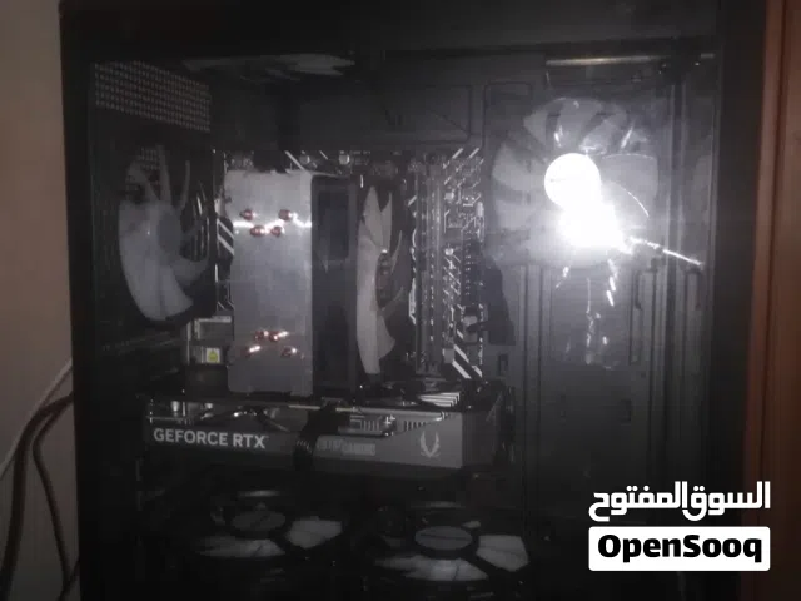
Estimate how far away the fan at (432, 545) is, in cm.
49.9
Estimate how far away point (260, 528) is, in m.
0.515
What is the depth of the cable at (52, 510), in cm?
55.0
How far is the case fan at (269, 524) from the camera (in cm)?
52.7
